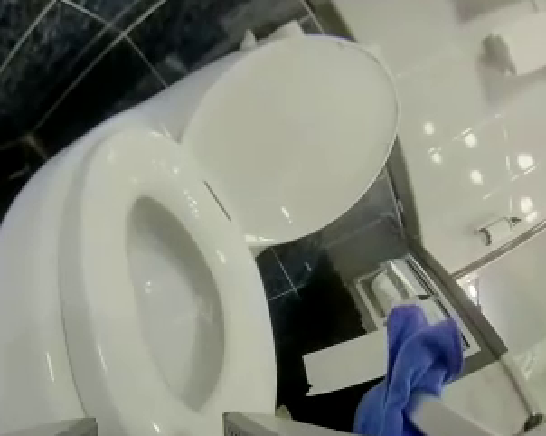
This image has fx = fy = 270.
- straight-line distance point 28,160 to point 385,420 (millimetres): 917
- point 395,132 rearward offset from point 385,420 (millimetres): 450
- point 395,132 to point 190,76 straight line (millimetres): 424
- point 28,160 depth value (millimetres): 577
- point 190,76 z distance from camera (millimetres): 530
- range to point 288,207 (millimetres): 565
- distance from point 13,420 to point 197,248 (millimetres): 363
- estimated depth of point 13,420 (millimetres): 66
